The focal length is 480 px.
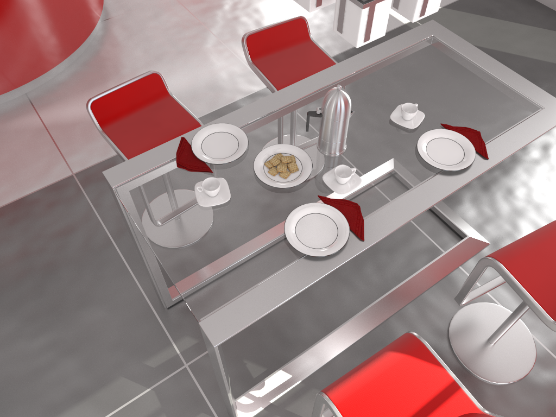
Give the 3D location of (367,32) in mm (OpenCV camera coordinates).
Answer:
(227, -446, 1223)

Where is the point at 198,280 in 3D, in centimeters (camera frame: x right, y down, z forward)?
(-24, 22, 149)

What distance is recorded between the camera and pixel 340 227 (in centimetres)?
160

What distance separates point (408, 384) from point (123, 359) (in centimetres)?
143

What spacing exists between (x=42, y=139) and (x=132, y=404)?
1.94m

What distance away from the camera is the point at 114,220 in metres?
2.84

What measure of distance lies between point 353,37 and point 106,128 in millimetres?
1423

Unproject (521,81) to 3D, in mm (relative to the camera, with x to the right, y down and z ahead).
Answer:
(1040, -541, 2056)

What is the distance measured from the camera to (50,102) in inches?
136

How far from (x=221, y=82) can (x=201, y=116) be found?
1.25ft

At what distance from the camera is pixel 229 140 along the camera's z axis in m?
1.84

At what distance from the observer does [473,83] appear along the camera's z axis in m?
2.05

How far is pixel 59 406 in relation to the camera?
7.28ft

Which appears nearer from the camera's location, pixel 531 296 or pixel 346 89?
pixel 531 296

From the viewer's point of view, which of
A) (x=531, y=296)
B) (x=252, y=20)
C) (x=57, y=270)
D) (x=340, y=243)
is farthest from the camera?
(x=252, y=20)

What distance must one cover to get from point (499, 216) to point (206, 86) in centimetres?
220

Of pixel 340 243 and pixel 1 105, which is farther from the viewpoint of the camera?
pixel 1 105

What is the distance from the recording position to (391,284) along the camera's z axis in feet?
8.51

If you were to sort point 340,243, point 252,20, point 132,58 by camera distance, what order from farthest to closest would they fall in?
point 252,20 → point 132,58 → point 340,243

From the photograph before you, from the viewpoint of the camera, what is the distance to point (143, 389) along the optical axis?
7.43 feet

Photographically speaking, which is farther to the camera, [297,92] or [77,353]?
[77,353]

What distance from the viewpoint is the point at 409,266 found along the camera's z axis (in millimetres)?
2659

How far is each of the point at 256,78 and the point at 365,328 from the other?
2.08m
